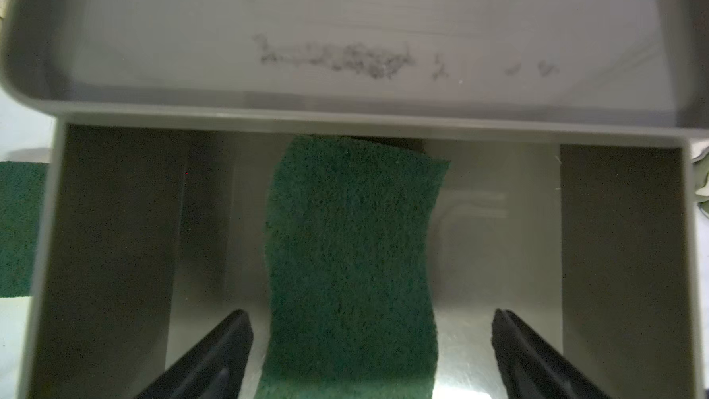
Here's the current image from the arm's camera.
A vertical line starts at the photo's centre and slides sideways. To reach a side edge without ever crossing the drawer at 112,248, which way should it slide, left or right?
Right.
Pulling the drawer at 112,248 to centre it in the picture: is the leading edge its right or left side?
Right.
